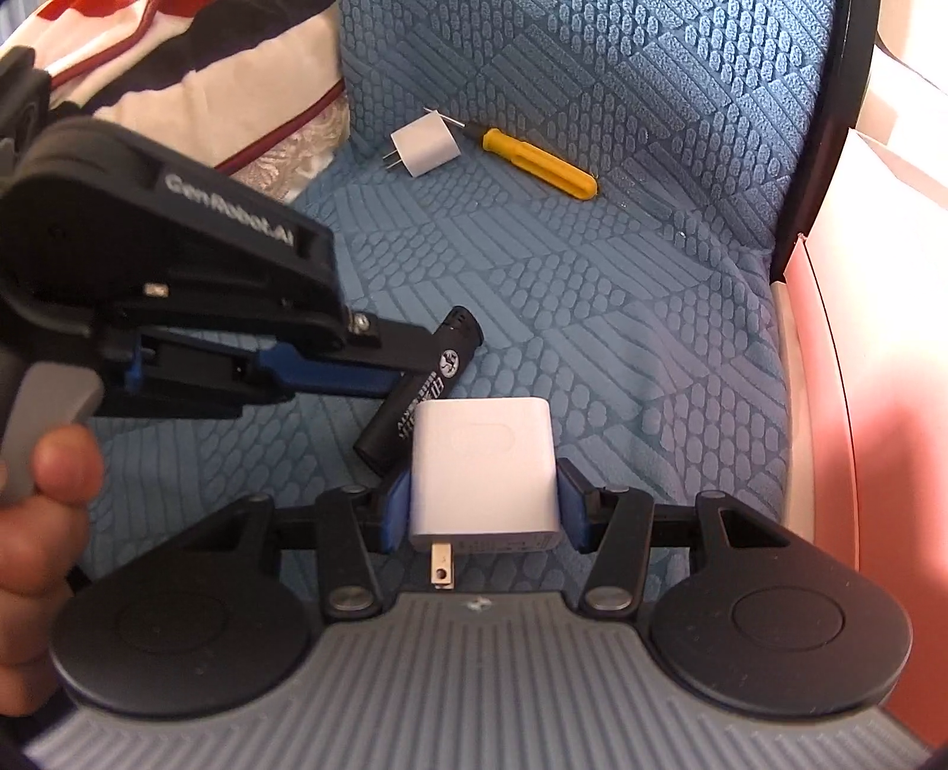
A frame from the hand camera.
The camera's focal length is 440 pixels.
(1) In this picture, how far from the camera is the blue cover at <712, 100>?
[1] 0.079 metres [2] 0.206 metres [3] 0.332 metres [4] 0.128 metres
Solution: 2
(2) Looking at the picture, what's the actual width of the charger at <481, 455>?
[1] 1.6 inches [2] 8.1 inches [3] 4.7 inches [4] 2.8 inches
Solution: 1
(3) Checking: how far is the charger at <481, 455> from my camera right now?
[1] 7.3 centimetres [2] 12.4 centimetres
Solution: 2
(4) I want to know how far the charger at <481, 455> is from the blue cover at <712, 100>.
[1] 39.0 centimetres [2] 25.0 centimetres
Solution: 2
